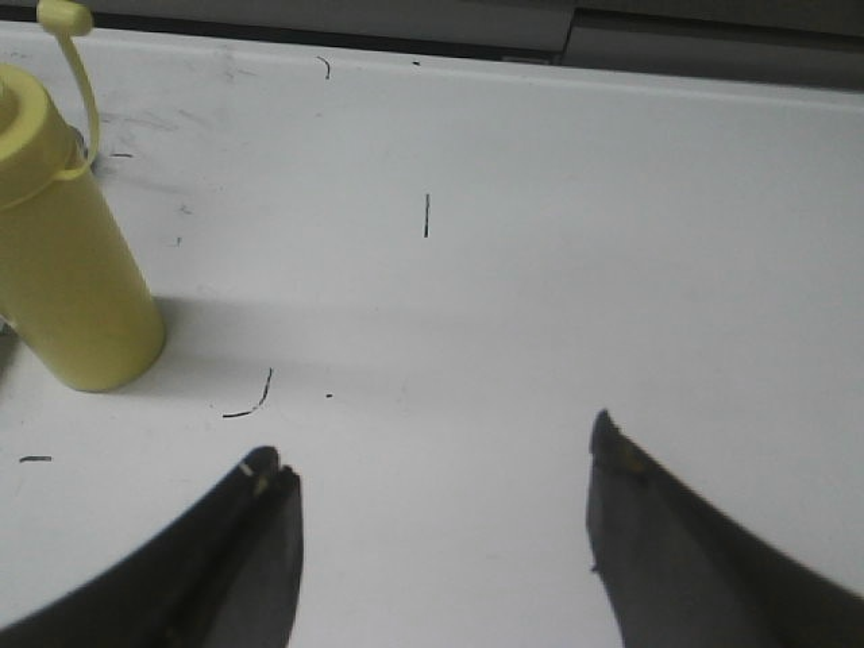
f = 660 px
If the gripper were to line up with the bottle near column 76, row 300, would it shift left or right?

left

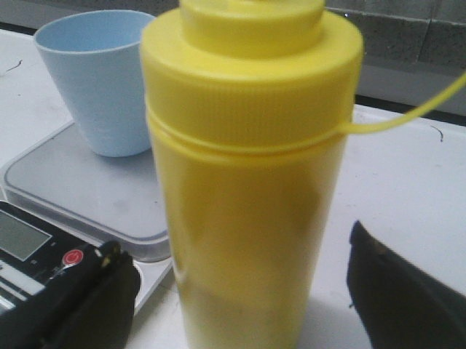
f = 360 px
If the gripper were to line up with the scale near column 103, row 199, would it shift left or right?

left

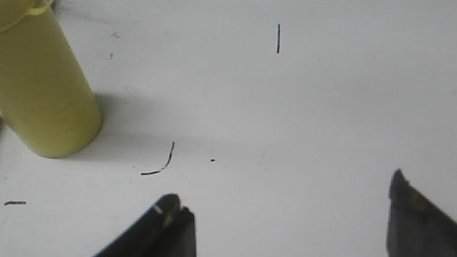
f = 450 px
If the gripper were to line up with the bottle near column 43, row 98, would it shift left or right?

left

